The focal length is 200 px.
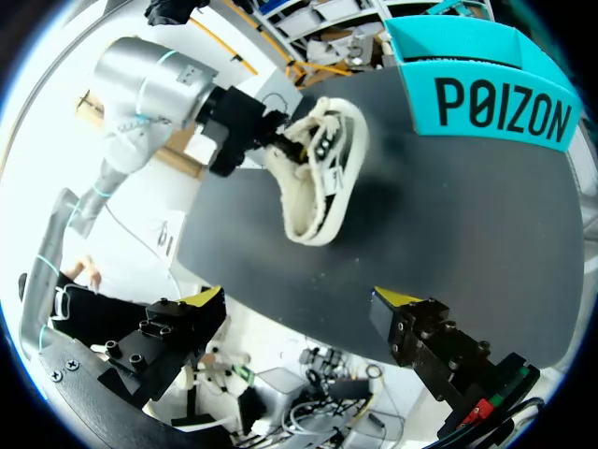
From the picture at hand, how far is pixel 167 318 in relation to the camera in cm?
5.9

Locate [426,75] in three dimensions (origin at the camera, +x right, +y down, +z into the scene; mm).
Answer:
(176, -203, 173)

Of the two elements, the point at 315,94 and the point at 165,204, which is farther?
the point at 165,204

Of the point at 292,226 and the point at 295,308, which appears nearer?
the point at 292,226

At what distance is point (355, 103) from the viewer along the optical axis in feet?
1.358

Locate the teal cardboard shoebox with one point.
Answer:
(495, 104)

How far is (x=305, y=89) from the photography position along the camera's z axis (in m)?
0.568

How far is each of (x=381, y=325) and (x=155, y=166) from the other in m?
1.650

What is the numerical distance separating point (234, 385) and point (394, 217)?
179.2 cm

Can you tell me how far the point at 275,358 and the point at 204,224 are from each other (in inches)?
40.27

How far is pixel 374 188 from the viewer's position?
31.9 centimetres

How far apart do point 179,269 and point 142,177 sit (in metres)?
0.762

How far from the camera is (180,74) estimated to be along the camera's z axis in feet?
0.505

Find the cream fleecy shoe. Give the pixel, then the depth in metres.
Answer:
[322, 179], 0.232 metres

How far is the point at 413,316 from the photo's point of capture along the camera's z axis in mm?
67

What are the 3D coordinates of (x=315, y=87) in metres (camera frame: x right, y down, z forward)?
(0.051, -0.439, 0.538)

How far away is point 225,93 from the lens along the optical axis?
199mm

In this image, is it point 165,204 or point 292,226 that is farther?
point 165,204

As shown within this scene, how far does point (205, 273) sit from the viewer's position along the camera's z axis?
524 mm
